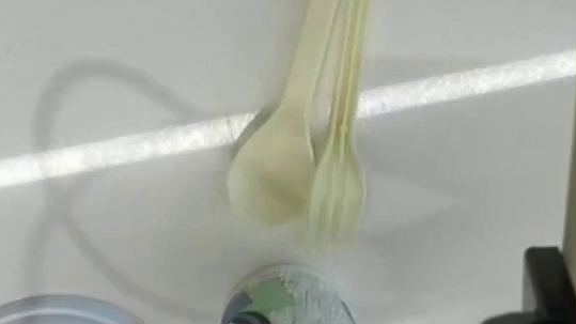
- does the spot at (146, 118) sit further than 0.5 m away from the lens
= No
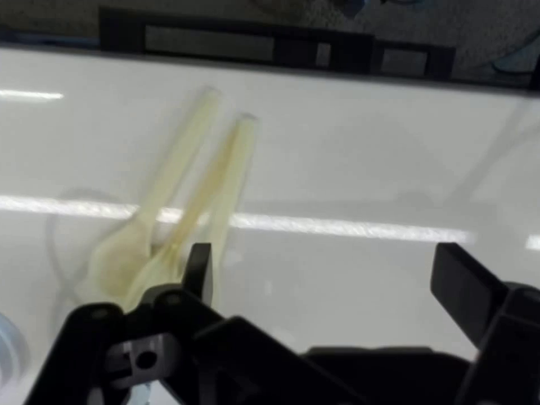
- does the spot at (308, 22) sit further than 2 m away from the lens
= No
